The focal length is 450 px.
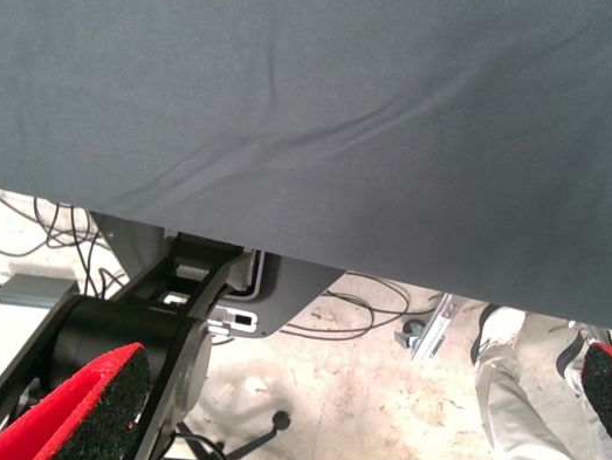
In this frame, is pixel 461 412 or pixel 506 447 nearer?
pixel 506 447

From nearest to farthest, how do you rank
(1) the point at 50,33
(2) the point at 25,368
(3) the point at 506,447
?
(1) the point at 50,33 → (2) the point at 25,368 → (3) the point at 506,447

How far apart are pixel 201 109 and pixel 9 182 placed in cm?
11.4

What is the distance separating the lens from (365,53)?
18.5 cm

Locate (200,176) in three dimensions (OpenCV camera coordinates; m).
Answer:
(-0.051, -0.026, 0.222)

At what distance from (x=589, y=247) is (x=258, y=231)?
16.4 cm

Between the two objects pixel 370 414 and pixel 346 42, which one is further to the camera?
pixel 370 414

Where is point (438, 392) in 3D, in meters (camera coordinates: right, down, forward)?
(0.447, 0.550, 1.476)

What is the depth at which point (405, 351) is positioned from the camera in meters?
1.407

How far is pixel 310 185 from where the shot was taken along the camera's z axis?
217 mm

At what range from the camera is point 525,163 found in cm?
19.7

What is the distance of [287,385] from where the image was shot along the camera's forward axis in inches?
60.92

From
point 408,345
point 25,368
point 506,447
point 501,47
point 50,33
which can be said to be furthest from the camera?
point 408,345

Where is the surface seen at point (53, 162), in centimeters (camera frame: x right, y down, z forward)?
(-12.4, -3.3, 22.9)

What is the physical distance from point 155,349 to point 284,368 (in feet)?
3.500

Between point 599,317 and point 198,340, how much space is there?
437mm

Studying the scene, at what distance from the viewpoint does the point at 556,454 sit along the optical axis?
3.366ft

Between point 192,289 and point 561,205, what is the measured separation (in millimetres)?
680

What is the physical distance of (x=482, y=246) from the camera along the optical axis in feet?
0.721

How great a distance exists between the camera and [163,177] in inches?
8.87

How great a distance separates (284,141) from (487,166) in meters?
0.092

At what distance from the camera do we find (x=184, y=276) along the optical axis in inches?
32.06
